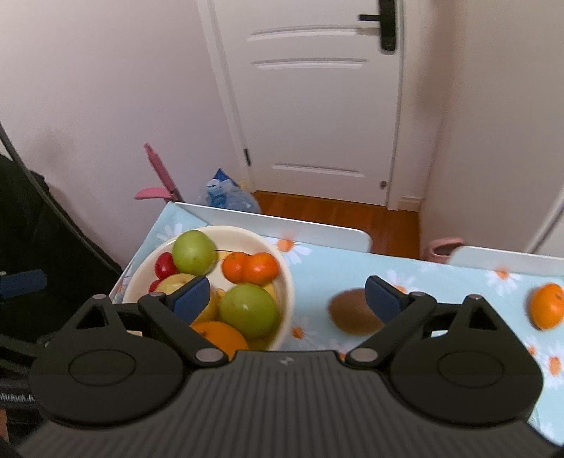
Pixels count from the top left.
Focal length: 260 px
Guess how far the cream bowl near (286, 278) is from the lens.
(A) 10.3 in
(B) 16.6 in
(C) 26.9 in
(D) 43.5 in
A
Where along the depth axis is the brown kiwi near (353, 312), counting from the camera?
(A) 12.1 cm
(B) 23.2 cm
B
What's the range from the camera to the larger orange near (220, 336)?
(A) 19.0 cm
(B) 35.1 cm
A
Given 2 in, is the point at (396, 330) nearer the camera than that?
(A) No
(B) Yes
A
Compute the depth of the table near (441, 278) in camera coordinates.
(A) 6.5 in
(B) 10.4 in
B
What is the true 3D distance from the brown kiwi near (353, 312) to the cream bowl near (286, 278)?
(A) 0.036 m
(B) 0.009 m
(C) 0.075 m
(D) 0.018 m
C
